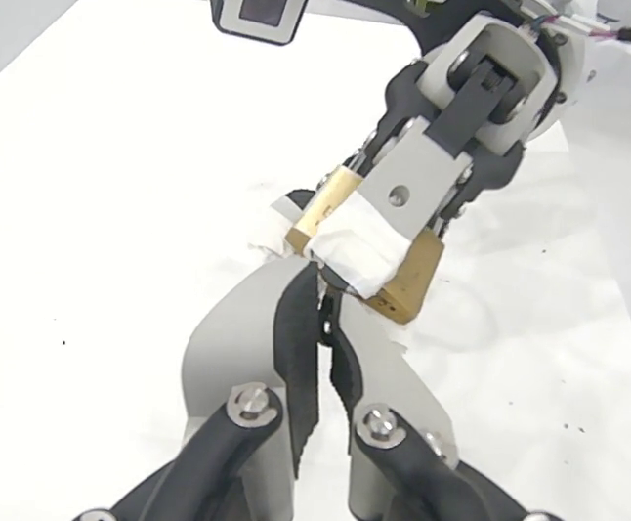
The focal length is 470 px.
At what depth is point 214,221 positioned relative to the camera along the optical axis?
37.2cm

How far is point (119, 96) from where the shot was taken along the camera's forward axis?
47.7cm

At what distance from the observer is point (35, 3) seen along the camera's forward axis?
6.764 ft

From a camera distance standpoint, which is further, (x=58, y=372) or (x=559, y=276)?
(x=559, y=276)

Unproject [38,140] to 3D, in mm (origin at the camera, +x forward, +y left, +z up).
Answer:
(423, 245, 106)

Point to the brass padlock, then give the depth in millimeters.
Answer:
(412,282), 136 millimeters

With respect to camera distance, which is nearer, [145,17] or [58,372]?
[58,372]

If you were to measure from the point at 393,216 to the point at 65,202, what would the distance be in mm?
333

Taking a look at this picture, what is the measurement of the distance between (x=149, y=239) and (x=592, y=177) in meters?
1.603

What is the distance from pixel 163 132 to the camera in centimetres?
44.1

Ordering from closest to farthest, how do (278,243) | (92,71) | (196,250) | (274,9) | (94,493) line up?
(278,243) < (274,9) < (94,493) < (196,250) < (92,71)

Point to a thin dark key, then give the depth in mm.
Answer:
[325, 316], 124 mm

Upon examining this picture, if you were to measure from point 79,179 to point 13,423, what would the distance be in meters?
0.211

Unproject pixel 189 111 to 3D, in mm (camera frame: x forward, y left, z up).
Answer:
(467, 121, 143)

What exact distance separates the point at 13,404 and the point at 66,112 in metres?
0.298

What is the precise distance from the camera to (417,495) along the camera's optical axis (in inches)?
2.83

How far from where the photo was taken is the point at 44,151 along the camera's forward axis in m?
0.412

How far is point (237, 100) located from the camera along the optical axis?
48.7cm

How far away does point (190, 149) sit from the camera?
429 millimetres
